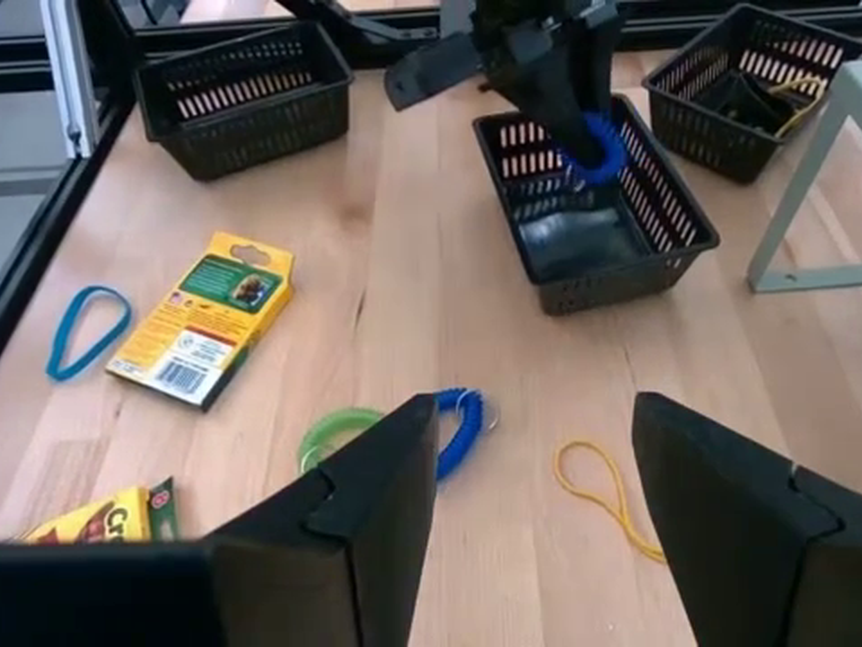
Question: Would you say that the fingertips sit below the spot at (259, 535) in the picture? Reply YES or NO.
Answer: NO

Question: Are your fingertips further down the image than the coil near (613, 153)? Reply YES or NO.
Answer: YES

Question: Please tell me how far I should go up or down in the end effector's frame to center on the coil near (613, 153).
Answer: up: 0.026 m

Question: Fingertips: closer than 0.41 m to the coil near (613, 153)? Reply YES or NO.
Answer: YES

